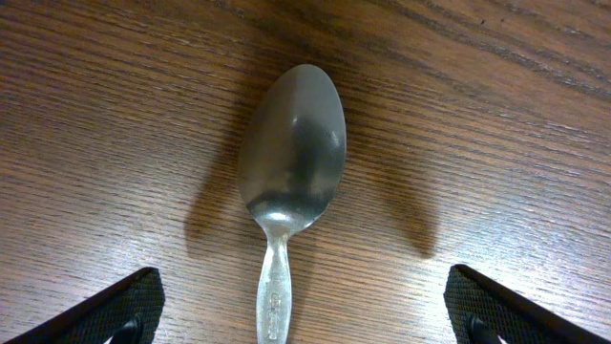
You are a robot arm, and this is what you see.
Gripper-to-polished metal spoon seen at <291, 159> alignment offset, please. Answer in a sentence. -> Aiming the tool tip at the polished metal spoon seen at <291, 159> without moving forward requires 0.3 cm left and 4.1 cm up.
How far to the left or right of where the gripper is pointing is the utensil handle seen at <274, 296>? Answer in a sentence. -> Taken left-right from the claw, the utensil handle seen at <274, 296> is located 0.9 cm left.
